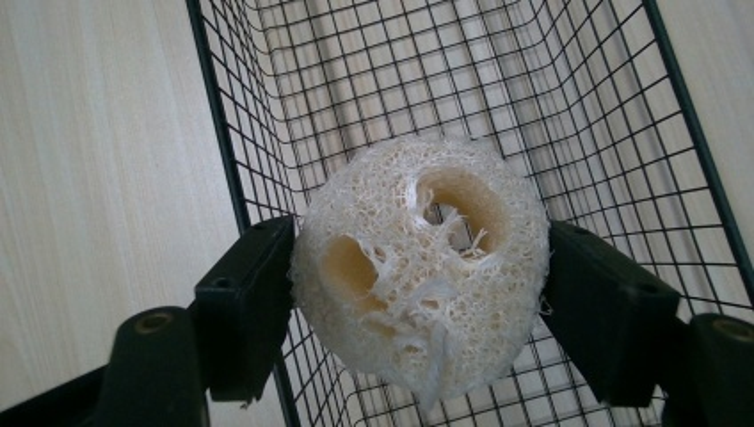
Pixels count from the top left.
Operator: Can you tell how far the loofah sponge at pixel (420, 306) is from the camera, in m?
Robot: 0.079m
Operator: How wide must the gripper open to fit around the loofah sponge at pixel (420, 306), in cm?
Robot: 5.5cm
